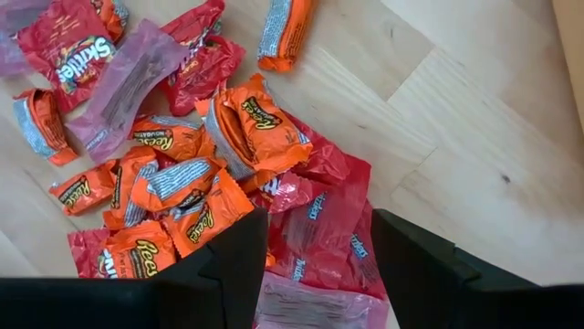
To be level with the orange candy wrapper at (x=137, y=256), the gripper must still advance 9.1 centimeters.
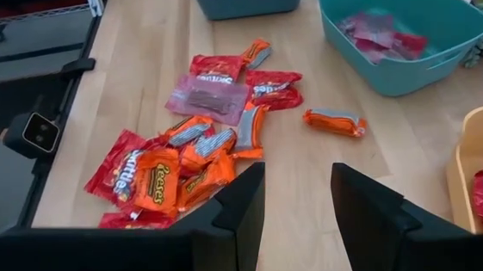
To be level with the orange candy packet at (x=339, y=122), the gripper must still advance 21.8 centimeters.
